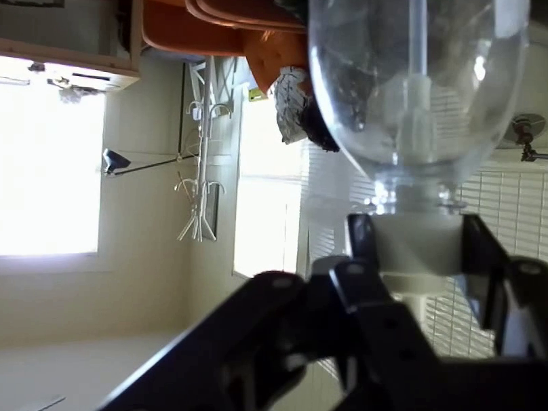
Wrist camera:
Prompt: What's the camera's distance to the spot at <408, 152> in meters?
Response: around 0.15 metres

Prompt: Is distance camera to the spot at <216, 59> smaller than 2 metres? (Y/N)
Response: N

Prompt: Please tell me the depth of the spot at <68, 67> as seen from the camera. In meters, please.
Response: around 3.17 metres

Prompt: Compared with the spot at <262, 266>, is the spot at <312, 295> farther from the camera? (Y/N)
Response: N

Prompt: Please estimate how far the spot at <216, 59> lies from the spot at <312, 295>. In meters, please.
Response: around 3.85 metres

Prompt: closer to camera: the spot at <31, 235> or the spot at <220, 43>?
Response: the spot at <220, 43>

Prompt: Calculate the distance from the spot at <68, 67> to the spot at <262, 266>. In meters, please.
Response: around 1.72 metres

